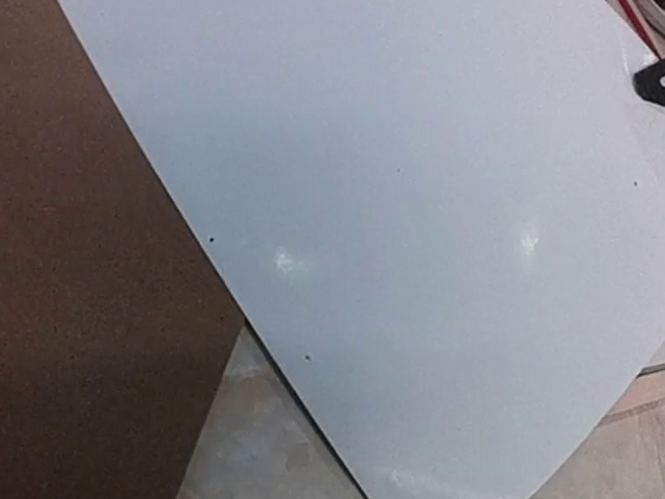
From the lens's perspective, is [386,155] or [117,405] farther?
[386,155]

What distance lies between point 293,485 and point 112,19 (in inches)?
8.61

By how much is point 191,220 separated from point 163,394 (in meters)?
0.068

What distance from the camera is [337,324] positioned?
0.678 feet

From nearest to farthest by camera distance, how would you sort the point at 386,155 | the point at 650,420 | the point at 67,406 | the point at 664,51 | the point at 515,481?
1. the point at 67,406
2. the point at 515,481
3. the point at 386,155
4. the point at 650,420
5. the point at 664,51

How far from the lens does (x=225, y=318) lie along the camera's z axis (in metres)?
0.198

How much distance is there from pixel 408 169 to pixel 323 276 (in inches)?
2.52

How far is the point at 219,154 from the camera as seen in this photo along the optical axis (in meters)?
0.219

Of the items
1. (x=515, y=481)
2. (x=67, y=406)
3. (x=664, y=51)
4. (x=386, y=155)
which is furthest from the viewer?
(x=664, y=51)

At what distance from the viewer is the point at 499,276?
0.755 ft

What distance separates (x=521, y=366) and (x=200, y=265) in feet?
0.449

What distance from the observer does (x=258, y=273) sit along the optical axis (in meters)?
0.207

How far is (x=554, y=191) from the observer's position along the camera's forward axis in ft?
0.834

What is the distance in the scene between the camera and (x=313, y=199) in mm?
221

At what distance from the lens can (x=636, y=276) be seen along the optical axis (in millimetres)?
248

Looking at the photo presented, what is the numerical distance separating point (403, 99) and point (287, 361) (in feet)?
0.435

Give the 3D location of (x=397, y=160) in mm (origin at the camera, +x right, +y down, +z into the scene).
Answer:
(29, -39, 238)

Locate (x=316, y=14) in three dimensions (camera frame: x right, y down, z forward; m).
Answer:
(-0.007, -0.117, 0.257)

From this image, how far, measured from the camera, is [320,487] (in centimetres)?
18.6

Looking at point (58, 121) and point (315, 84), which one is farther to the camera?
point (315, 84)

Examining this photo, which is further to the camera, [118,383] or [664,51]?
[664,51]

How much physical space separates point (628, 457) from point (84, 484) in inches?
10.27

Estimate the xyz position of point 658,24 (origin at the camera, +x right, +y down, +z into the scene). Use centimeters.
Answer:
(36.8, -25.8, 50.9)
